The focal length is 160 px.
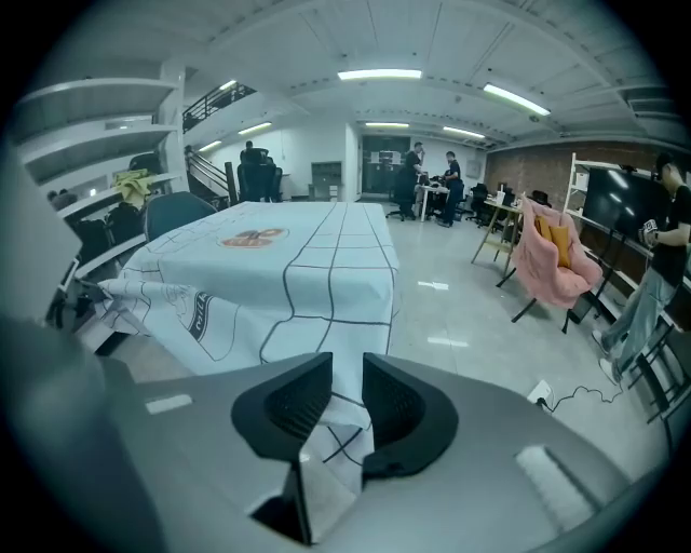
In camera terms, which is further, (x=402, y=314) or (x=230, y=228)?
(x=402, y=314)

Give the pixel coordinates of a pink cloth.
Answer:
(552, 255)

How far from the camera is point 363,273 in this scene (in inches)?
6.79

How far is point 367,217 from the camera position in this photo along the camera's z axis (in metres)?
0.426

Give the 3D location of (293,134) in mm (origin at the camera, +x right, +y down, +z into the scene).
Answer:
(-1502, -3878, 3638)

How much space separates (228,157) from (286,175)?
8.001 ft

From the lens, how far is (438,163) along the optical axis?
14.015ft

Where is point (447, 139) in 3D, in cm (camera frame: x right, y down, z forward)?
(324.4, -428.8, 388.2)

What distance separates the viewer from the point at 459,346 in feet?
2.558

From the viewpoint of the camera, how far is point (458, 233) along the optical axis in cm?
272.5

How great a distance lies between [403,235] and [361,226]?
2342mm

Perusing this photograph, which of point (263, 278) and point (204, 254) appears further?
point (204, 254)

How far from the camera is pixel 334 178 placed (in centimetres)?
410.9

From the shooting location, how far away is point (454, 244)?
2188mm

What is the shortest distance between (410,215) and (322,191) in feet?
8.268

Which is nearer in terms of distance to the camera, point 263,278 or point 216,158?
point 263,278

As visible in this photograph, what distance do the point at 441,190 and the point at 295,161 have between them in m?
3.878

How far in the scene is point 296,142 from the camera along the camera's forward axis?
3.737m
